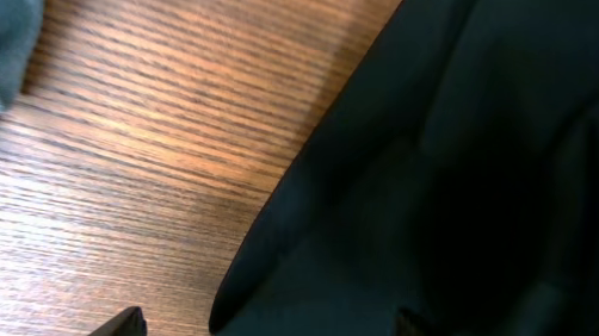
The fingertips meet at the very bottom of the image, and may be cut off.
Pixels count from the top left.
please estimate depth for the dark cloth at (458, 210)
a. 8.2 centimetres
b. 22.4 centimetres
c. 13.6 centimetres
c
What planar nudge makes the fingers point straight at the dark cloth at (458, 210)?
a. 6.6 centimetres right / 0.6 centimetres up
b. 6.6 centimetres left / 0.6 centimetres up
a
